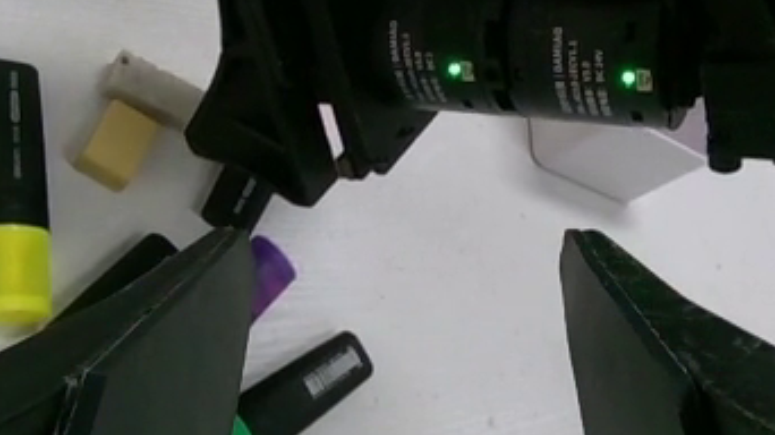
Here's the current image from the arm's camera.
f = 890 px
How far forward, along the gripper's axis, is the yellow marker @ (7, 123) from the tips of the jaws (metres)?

0.136

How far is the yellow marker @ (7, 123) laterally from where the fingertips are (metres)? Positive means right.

-0.156

